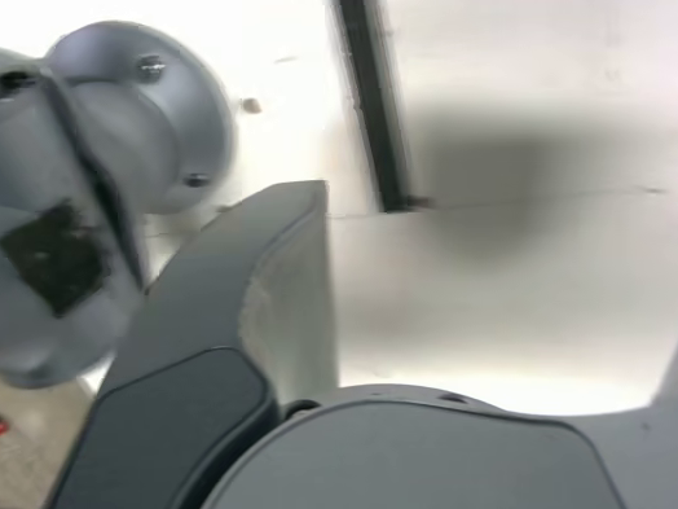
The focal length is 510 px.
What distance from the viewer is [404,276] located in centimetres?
30.8

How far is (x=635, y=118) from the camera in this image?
23.0 cm

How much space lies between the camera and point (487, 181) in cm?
26.0

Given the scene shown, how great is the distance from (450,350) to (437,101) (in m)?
0.173

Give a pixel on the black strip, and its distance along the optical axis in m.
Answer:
[364,65], 0.232 m

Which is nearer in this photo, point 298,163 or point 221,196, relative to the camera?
point 298,163

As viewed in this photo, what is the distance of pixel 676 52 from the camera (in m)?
0.211

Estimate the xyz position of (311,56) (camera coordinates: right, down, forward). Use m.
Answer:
(-0.013, -0.093, 0.233)

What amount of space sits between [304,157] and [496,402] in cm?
22.8

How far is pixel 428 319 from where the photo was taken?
1.073ft

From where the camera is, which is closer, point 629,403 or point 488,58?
point 488,58

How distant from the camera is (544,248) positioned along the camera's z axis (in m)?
0.281

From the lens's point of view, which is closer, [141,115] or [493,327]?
[141,115]

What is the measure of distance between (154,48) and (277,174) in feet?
0.287

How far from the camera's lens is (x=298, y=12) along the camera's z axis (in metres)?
0.221

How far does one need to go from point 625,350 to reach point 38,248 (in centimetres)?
32.3

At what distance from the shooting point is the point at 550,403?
1.183 ft

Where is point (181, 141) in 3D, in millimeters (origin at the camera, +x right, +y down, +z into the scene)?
(-79, -57, 250)
